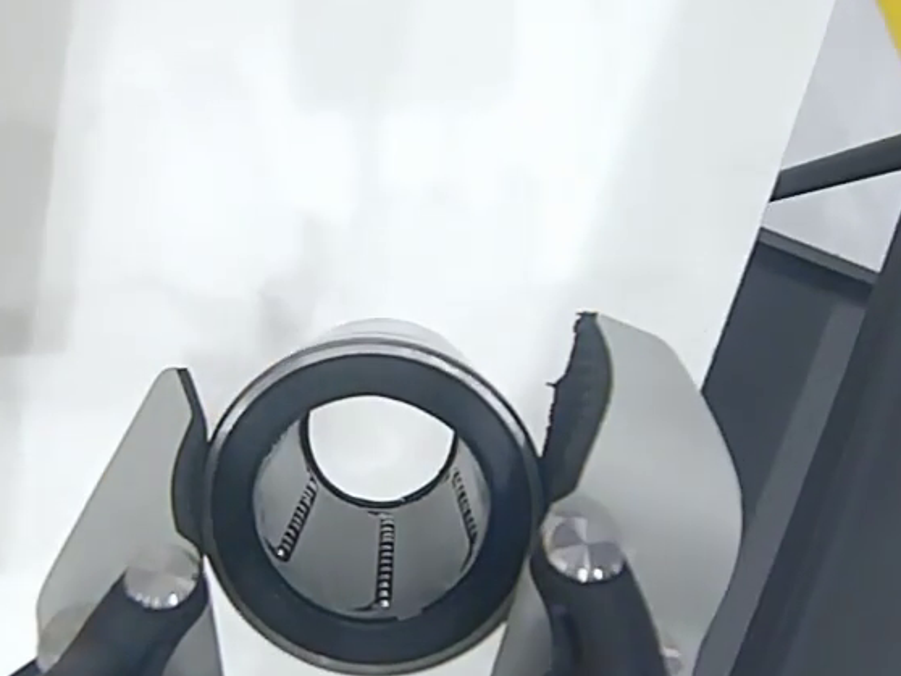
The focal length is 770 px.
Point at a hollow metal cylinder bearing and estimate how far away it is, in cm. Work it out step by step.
Position in the image: (349, 584)
Endpoints: (253, 624), (490, 387)
Size in the image = √((490 - 253)² + (624 - 387)²) = 335 px
Actual size ≈ 4.8 cm
Distance from the camera = focal length × actual size / size in the image = 770 × 4.8 / 335 = 11.0 cm
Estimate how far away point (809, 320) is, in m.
0.834
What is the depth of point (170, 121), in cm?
24.1
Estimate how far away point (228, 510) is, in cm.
11.4
